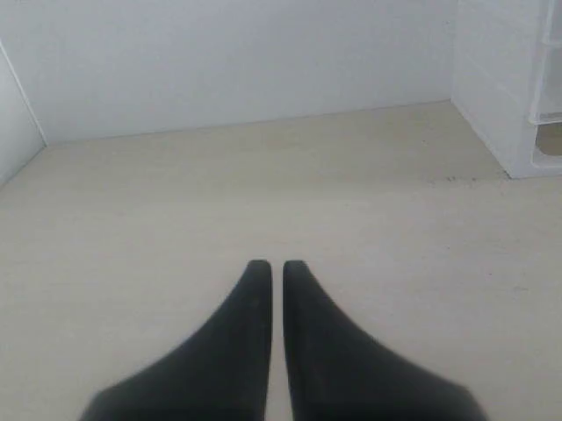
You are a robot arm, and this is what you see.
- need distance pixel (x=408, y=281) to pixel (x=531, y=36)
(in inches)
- Approximately 8.3 in.
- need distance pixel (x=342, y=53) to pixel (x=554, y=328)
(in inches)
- Approximately 14.5 in.
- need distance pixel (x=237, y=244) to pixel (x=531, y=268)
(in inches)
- Approximately 8.2 in.
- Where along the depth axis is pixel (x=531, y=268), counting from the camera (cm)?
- Approximately 28.4 cm.
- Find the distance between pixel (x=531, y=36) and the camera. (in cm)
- Approximately 33.1 cm.
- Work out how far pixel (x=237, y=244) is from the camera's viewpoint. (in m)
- Approximately 0.351 m.
